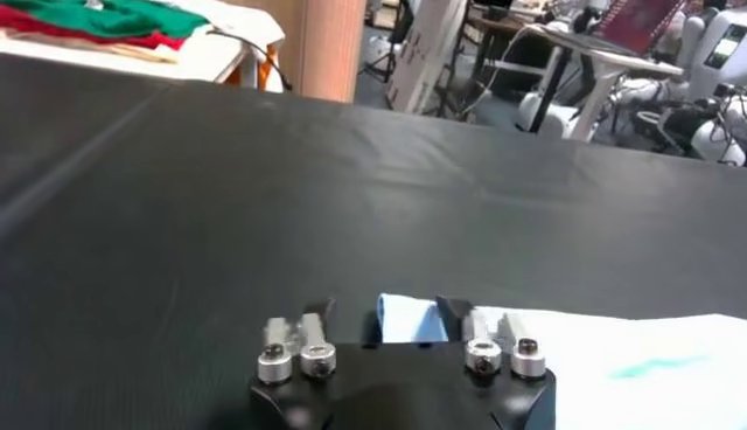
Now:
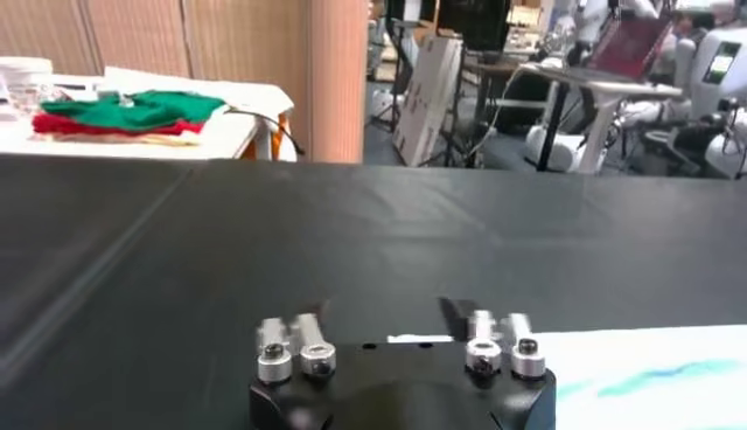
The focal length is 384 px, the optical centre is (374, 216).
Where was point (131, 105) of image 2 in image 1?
[99, 8]
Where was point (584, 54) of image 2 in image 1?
[591, 21]
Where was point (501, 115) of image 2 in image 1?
[498, 77]
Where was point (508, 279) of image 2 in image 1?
[492, 236]
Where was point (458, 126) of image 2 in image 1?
[453, 84]
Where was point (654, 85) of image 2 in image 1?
[656, 62]
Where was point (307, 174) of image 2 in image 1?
[293, 107]
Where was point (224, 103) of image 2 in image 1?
[208, 22]
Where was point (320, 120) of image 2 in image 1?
[311, 59]
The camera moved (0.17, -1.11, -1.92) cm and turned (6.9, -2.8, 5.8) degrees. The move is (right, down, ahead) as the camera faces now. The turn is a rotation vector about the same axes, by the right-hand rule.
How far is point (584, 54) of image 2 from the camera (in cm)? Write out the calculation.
Same point in image 1: (591, 21)
Lens distortion: small
Corrected for the turn = (591, 21) rotated by (-6.9, 2.8, -5.8) degrees = (585, 51)
Parallax in y = 51 - 54 = -3 px, too small to triangulate
Depth ~ 256.4 cm
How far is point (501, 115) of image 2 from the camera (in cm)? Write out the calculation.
Same point in image 1: (498, 77)
Lens distortion: small
Corrected for the turn = (498, 77) rotated by (-6.9, 2.8, -5.8) degrees = (502, 113)
Parallax in y = 113 - 115 = -2 px, too small to triangulate
Depth ~ 373.6 cm
